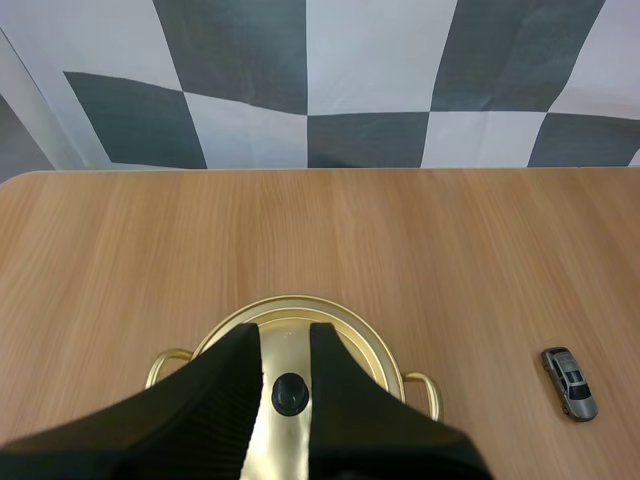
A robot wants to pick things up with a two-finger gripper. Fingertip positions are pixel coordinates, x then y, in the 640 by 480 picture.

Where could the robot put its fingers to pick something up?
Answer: [[541, 409], [609, 404]]

